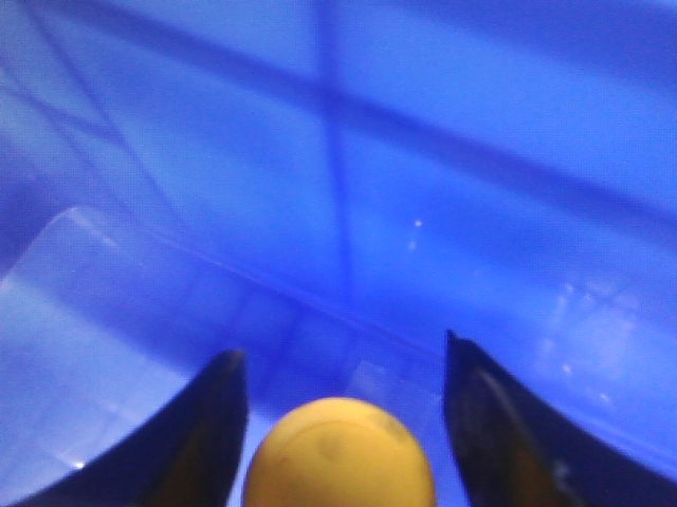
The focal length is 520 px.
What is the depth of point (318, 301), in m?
0.193
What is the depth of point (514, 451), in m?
0.076
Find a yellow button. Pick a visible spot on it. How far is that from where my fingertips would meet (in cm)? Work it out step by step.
Where the fingertips would meet: pixel (348, 384), depth ≈ 11.7 cm
Yellow button: pixel (336, 451), depth ≈ 10.5 cm
Ahead = object depth − fingertip depth = 10.5 − 11.7 = -1.2 cm
Right of the fingertips ≈ -0.3 cm
Down from the fingertips ≈ 1.0 cm
Distance = √(ahead² + right² + down²) = √((-1.2)² + (-0.3)² + 1.0²) = 1.6 cm
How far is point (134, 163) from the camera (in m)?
0.154
